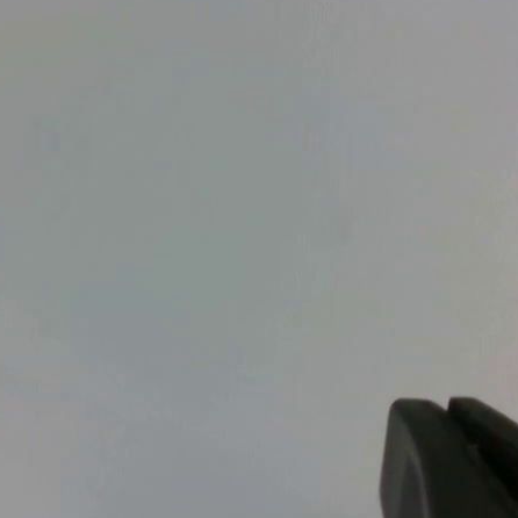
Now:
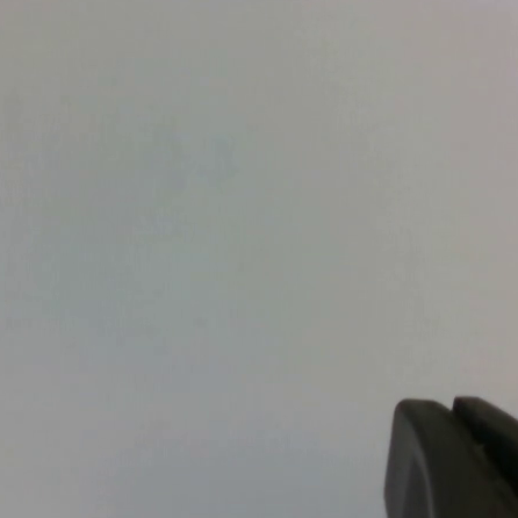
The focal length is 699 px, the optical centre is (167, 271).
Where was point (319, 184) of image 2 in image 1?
[412, 285]
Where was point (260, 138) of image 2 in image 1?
[373, 223]
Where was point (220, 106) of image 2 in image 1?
[348, 179]
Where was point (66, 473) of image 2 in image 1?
[67, 455]
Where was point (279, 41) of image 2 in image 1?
[426, 143]
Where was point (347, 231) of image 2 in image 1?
[421, 339]
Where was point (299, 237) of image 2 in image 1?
[373, 326]
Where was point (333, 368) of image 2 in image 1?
[357, 461]
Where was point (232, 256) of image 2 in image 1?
[304, 318]
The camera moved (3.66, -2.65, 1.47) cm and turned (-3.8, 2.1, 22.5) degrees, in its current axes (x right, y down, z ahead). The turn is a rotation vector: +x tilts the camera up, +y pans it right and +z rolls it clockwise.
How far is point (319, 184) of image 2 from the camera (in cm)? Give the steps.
Match in image 1: (412, 285)
Lens distortion: small
Without the rotation = (412, 285) rotated by (3.8, -2.1, -22.5) degrees = (363, 151)
Parallax in x = 363 - 319 = 44 px
Pixels from centre = 363 - 167 = 196 px
Depth = (focal length * move right - pixels from centre * move ahead) / parallax = (699 * 3.66 - 196 * 1.47) / 44 = (2558.34 - 288.12) / 44 = 2270.22 / 44 = 51.6 cm
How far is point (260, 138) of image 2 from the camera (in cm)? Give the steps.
Match in image 1: (373, 223)
Lens distortion: small
Without the rotation = (373, 223) rotated by (3.8, -2.1, -22.5) degrees = (305, 107)
Parallax in x = 305 - 260 = 45 px
Pixels from centre = 305 - 167 = 138 px
Depth = (focal length * move right - pixels from centre * move ahead) / parallax = (699 * 3.66 - 138 * 1.47) / 45 = (2558.34 - 202.86) / 45 = 2355.48 / 45 = 52.3 cm
